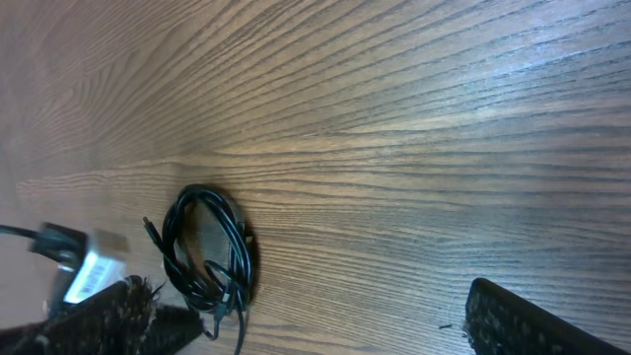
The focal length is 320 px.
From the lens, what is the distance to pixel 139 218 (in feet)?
1.365

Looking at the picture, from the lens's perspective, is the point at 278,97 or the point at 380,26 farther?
the point at 278,97

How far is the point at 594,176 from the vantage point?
0.146 m

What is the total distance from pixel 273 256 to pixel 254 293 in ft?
0.175

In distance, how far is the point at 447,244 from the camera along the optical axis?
0.628ft

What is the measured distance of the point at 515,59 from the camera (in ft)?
0.505

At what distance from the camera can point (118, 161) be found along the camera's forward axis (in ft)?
1.366

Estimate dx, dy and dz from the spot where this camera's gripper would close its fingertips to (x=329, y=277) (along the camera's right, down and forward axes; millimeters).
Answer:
(13, 45, 155)

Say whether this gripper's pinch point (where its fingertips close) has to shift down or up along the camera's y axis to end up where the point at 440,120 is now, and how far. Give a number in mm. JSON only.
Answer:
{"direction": "up", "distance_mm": 66}

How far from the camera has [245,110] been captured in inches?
10.44

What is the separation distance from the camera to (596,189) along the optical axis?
0.146 metres

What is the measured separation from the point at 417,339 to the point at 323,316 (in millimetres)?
77

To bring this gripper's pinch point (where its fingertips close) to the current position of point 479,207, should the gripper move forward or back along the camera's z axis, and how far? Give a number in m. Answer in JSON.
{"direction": "forward", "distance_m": 0.082}

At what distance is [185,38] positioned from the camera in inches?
11.43

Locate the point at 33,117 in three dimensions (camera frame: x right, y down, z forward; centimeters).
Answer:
(-51.3, -10.6, 58.1)

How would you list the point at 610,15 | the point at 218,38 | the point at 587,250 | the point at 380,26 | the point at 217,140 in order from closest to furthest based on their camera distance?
1. the point at 610,15
2. the point at 587,250
3. the point at 380,26
4. the point at 218,38
5. the point at 217,140

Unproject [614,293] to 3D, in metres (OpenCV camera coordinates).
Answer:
(0.143, 0.056, 0.150)

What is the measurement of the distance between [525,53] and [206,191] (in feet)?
0.877

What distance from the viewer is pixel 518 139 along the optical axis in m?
0.160

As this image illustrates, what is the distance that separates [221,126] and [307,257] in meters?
0.137

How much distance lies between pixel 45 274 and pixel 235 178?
76.6cm

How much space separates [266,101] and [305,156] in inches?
2.14

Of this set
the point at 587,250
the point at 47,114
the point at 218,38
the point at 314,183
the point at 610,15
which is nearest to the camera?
the point at 610,15

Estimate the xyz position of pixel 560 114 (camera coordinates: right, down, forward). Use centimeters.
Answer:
(11.6, -2.9, 14.8)

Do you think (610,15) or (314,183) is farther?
(314,183)

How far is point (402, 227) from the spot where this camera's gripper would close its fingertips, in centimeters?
12.5

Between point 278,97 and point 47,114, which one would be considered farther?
point 47,114
